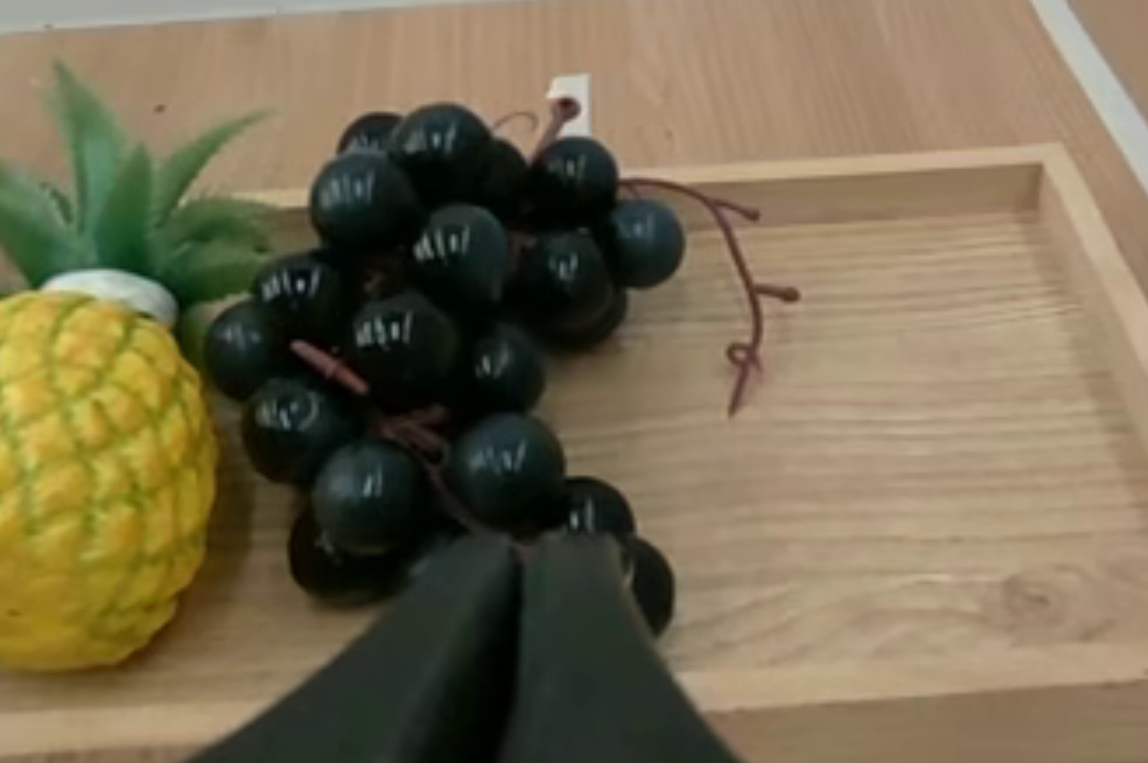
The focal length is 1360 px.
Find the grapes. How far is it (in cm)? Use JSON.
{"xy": [439, 334], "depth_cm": 25.1}
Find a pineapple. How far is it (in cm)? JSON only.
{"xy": [33, 467], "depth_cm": 22.0}
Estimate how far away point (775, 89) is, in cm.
42.5
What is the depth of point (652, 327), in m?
0.32
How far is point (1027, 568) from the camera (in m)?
0.26
